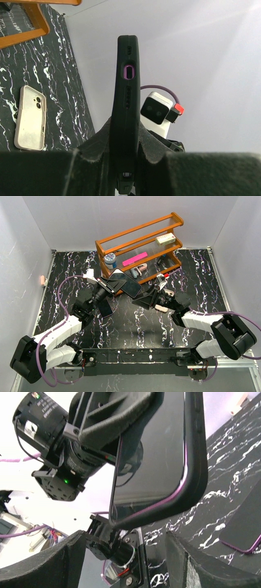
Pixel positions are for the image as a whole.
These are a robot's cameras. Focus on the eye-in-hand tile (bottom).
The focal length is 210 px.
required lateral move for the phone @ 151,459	right
